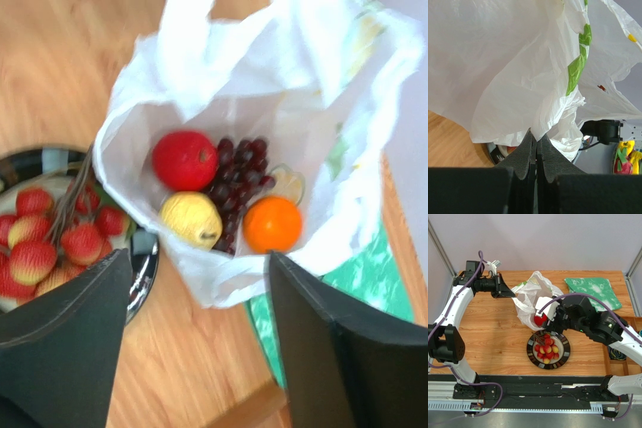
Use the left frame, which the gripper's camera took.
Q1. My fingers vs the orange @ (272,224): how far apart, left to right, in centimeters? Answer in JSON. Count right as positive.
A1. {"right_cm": 9.3}

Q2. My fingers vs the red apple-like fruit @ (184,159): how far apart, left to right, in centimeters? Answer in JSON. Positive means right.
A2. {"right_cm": -1.7}

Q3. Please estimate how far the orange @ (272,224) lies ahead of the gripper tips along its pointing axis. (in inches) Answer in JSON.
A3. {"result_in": 8.7}

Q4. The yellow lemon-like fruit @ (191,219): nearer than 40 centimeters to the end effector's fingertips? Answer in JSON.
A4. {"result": true}

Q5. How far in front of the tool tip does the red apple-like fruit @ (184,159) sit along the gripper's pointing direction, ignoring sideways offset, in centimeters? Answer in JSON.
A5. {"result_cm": 24.1}

